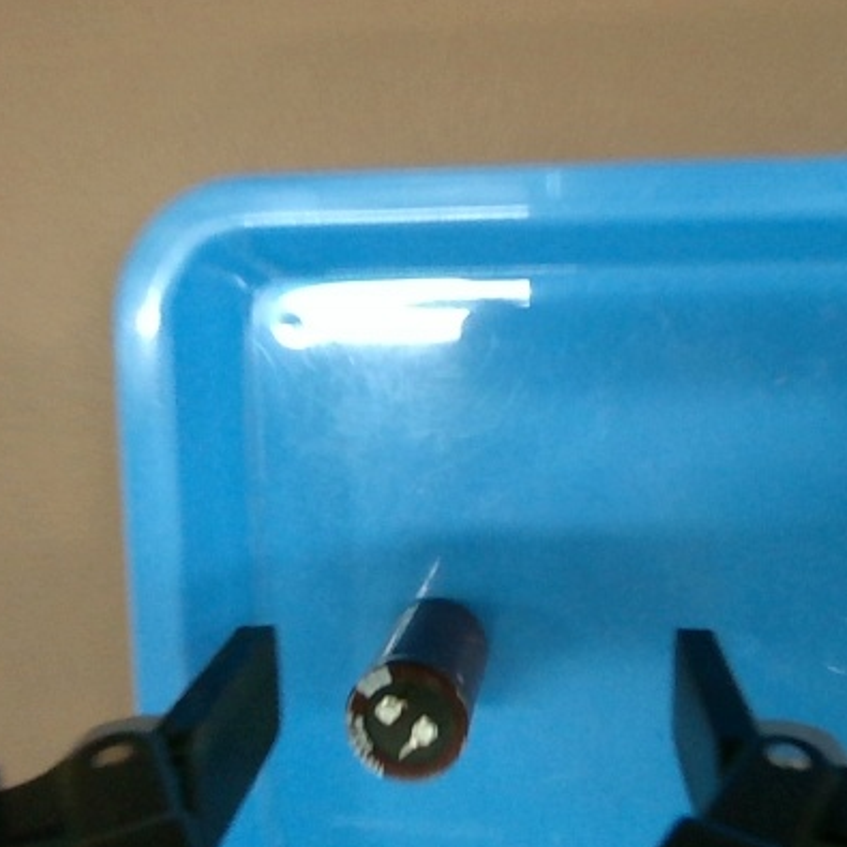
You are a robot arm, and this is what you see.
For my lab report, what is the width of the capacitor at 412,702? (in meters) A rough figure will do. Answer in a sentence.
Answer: The width across the capacitor at 412,702 works out to 0.03 meters.
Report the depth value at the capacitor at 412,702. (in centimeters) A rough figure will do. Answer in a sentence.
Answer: Looking through the camera, the capacitor at 412,702 is about 19 centimeters away.
